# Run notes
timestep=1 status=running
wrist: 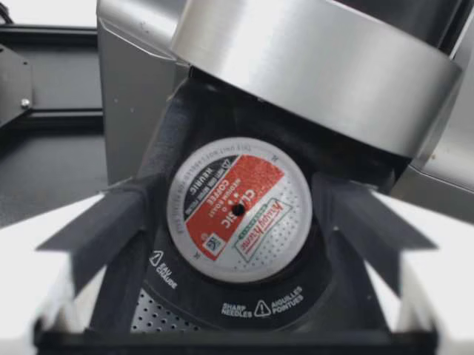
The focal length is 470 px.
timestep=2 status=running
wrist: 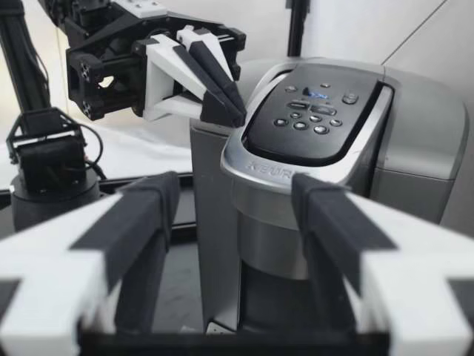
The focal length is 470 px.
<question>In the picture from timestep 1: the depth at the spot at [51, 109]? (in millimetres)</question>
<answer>541</answer>
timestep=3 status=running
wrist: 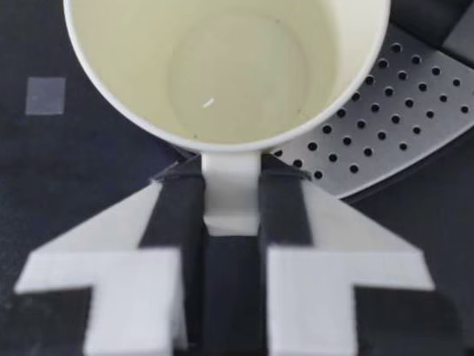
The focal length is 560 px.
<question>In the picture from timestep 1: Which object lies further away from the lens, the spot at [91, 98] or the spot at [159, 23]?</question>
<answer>spot at [91, 98]</answer>
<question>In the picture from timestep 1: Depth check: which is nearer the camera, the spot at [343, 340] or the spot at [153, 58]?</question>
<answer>spot at [343, 340]</answer>
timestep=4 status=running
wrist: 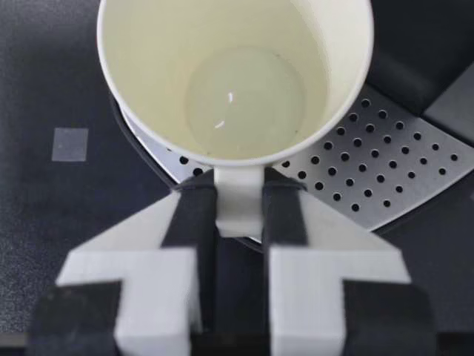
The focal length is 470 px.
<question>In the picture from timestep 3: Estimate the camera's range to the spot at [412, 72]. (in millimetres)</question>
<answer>228</answer>
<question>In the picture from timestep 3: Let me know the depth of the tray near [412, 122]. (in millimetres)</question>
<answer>224</answer>
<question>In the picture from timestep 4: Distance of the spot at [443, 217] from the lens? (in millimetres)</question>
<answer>241</answer>
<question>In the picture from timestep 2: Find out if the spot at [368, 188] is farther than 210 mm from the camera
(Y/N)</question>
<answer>Y</answer>
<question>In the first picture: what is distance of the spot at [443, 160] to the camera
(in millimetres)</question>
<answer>226</answer>
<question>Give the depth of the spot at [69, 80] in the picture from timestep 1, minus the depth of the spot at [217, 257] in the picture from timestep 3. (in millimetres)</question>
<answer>337</answer>
